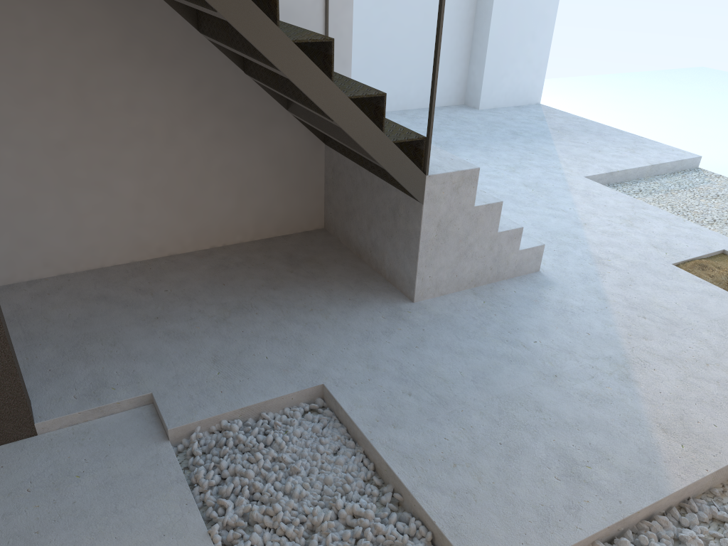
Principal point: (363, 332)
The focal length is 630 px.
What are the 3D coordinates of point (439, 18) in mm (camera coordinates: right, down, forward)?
(330, -1381, 2758)

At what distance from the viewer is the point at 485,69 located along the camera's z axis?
726 centimetres

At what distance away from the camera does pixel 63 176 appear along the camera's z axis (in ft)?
11.1

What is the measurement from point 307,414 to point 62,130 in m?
1.99

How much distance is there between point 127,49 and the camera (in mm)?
3228

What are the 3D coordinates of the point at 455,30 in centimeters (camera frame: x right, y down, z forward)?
(104, -343, 715)

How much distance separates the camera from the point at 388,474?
96.9 inches

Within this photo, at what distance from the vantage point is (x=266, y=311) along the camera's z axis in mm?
3374

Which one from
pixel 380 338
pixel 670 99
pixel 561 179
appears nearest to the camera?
pixel 380 338

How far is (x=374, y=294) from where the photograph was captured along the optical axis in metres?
3.58

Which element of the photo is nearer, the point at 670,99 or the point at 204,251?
the point at 204,251

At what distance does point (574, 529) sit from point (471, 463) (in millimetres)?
443

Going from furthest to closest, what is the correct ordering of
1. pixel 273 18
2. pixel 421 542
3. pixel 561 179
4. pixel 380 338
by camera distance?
pixel 561 179 → pixel 380 338 → pixel 273 18 → pixel 421 542

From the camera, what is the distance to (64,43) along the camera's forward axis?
3083 millimetres

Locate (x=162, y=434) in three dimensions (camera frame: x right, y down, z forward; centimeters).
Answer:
(-84, 43, 262)

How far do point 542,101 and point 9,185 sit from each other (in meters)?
10.3

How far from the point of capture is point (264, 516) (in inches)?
89.5

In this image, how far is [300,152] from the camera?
398cm

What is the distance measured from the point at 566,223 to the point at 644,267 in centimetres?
76

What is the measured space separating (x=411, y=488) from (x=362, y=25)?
5.71m

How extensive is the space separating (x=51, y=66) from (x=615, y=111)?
10268 mm

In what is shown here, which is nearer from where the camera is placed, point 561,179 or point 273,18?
point 273,18
